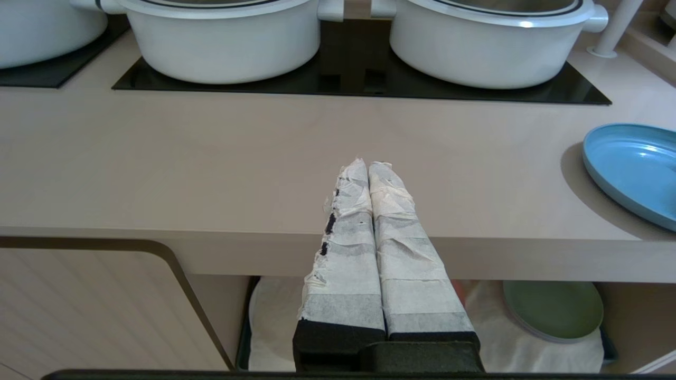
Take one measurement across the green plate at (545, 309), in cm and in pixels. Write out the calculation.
True span ≈ 19.9 cm
Opposite edges: (508, 309), (603, 310)
Span in the image = √((603 - 508)² + (310 - 309)²) = 95 px
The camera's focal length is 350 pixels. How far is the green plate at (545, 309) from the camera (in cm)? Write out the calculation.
Depth = focal length × true span / span in the image = 350 × 19.9 / 95 = 73.3 cm
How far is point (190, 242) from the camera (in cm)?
36.5
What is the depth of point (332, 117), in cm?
50.3
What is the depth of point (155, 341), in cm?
55.3
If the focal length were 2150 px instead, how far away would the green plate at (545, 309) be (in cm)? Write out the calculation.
Depth = focal length × true span / span in the image = 2150 × 19.9 / 95 = 450.4 cm
